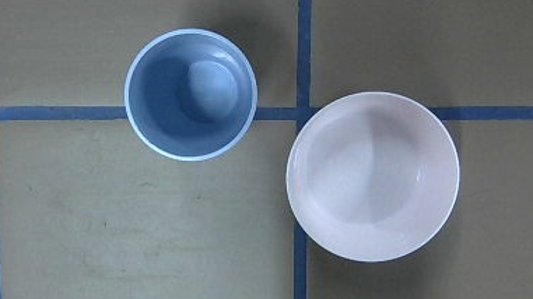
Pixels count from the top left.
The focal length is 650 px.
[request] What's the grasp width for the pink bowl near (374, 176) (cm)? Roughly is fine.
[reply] About 12 centimetres, judging by the image.
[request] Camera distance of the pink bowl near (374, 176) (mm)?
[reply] 487 millimetres, roughly.
